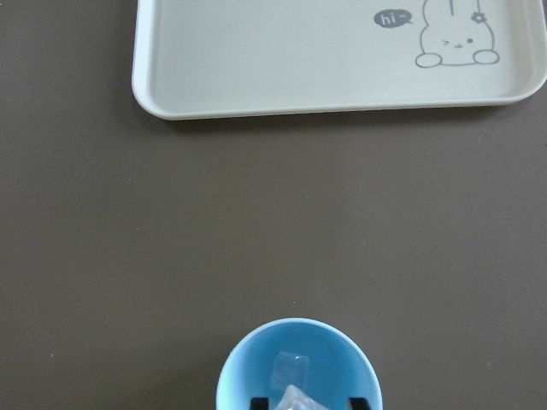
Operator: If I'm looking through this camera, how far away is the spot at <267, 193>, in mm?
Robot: 289mm
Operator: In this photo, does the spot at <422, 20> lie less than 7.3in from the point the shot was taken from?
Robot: no
